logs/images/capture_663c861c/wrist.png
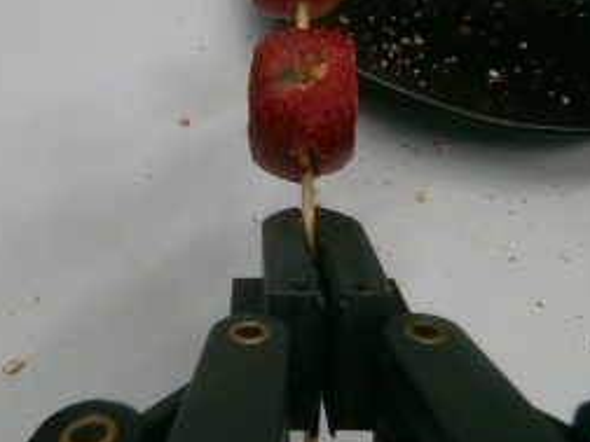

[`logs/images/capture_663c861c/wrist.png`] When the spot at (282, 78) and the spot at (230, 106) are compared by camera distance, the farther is the spot at (230, 106).
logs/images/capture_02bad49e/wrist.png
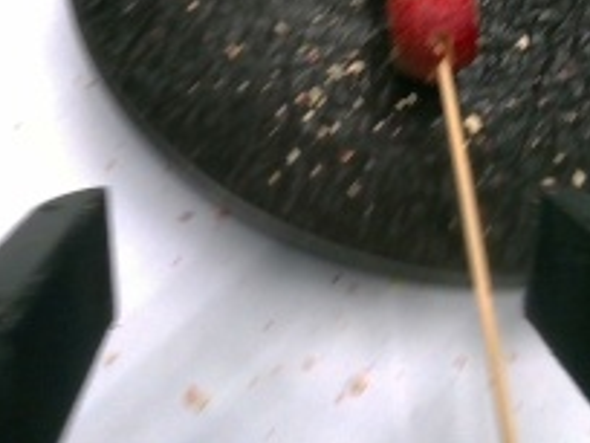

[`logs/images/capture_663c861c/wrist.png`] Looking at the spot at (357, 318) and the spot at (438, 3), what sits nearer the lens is the spot at (357, 318).
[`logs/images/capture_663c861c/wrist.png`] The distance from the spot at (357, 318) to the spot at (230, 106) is 138 millimeters.
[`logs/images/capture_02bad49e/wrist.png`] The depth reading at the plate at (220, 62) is 164 millimeters.
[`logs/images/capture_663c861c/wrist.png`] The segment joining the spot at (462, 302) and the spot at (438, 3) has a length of 162 millimeters.
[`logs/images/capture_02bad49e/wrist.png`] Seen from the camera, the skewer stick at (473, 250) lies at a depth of 143 millimeters.
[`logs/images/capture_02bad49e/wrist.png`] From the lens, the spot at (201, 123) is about 151 millimeters away.
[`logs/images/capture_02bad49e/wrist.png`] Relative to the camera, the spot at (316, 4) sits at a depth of 180 millimeters.
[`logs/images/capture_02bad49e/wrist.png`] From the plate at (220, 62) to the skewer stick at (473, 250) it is 79 millimeters.
